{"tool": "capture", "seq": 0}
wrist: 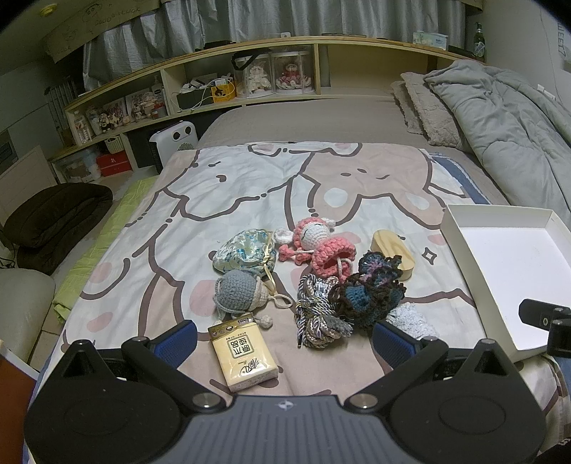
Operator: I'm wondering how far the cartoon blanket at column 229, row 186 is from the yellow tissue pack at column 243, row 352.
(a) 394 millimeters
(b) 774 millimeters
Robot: a
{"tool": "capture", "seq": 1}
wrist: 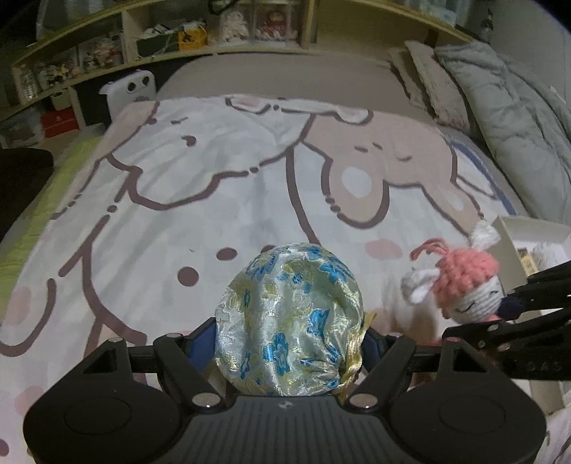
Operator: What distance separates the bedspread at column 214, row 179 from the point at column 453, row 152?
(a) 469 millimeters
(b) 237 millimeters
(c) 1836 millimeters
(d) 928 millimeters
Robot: a
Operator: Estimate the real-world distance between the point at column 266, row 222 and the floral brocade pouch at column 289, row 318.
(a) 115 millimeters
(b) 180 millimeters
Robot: b
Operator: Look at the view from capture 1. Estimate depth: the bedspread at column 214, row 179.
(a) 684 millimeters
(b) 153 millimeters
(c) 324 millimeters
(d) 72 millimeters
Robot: c
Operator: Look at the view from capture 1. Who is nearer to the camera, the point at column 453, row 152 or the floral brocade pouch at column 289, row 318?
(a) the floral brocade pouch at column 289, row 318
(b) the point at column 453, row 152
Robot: a
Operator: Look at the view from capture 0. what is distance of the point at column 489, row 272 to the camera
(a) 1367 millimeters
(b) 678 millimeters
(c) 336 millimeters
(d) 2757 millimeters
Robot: c
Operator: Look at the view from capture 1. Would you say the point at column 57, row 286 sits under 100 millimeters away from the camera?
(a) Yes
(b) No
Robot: b
